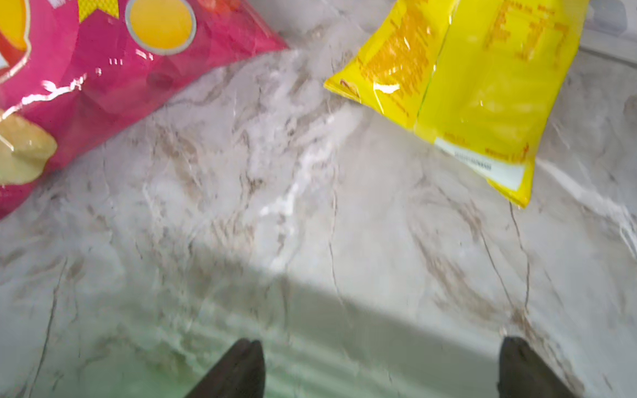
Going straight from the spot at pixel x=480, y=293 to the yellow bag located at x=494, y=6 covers 17.3cm.
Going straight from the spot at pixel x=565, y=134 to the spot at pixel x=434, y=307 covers 15.5cm.
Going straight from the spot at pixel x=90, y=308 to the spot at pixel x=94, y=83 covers 14.9cm.
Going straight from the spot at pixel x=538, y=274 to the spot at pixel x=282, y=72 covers 24.3cm.
